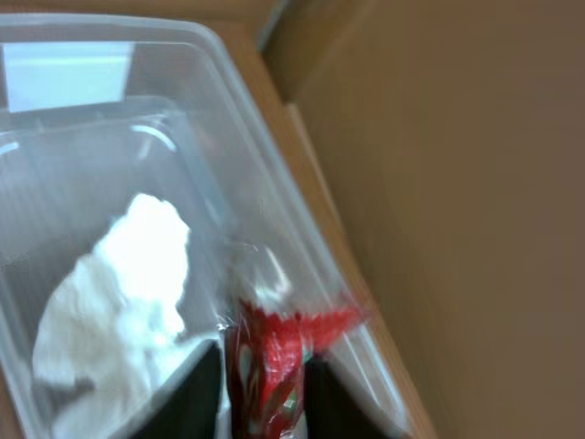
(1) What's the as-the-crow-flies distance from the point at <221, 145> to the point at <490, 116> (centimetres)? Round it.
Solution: 20 centimetres.
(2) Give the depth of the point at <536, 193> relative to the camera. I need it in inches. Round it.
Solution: 11 inches.
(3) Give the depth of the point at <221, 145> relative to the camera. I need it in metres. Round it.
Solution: 0.32 metres.
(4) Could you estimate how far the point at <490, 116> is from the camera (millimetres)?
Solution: 298 millimetres.
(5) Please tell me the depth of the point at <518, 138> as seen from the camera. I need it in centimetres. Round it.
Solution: 29 centimetres.
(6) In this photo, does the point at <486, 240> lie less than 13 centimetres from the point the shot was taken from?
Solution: No.
